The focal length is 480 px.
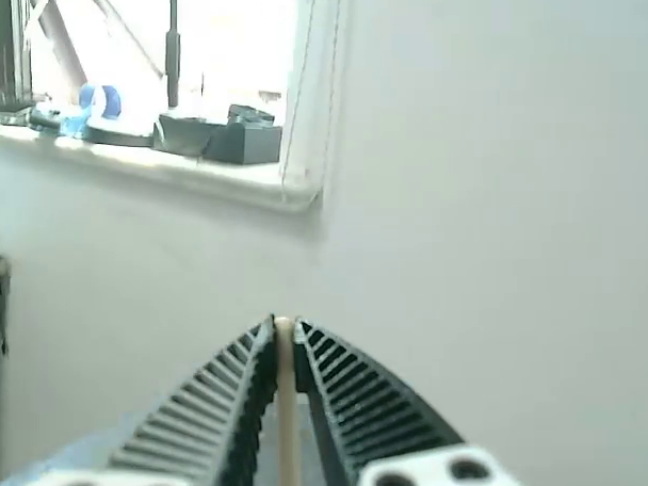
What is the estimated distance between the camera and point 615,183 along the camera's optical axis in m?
0.460

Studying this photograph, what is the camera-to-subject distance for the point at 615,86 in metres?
0.452

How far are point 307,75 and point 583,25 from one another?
333 millimetres

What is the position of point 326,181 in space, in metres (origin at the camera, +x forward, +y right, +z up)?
(0.658, 0.004, 0.084)

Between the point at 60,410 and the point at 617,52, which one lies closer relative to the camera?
the point at 617,52

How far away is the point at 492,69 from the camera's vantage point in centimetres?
51.5

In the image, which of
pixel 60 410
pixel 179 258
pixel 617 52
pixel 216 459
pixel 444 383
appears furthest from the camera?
pixel 60 410

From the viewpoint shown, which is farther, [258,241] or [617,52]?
[258,241]

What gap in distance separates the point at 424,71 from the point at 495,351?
33.3cm

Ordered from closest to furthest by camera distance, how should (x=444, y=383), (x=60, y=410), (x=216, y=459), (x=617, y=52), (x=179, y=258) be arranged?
1. (x=216, y=459)
2. (x=617, y=52)
3. (x=444, y=383)
4. (x=179, y=258)
5. (x=60, y=410)

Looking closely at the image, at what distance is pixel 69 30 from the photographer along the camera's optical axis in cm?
127.6

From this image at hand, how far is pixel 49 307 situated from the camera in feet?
3.699

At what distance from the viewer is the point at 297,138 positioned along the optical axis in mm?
674

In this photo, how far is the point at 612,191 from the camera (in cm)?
46.3

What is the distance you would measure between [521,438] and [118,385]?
2.605 feet

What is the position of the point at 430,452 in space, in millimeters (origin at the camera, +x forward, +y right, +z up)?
(77, 17, -34)

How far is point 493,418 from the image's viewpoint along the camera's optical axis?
0.566 metres

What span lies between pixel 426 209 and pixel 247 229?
297mm

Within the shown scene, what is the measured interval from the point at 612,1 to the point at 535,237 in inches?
9.10

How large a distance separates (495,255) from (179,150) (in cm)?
60.4

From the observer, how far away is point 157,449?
7.9 centimetres

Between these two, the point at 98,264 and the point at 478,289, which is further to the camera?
the point at 98,264

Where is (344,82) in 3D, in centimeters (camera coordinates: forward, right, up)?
(62.3, 2.7, 20.7)
